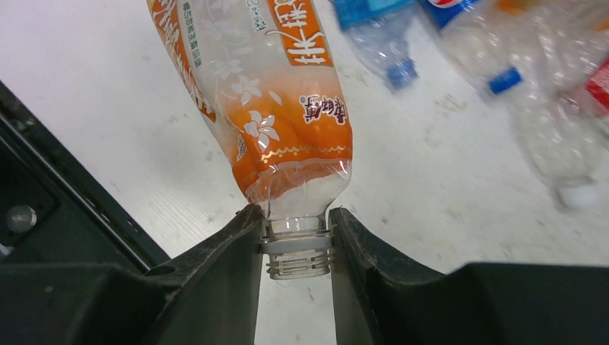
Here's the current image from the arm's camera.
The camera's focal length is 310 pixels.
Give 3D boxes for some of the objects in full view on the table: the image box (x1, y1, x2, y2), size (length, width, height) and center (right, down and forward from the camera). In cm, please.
clear plastic bottle: [504, 23, 602, 210]; [19.5, 6.7, 4.1]; [28.1, -6.1, 34.5] cm

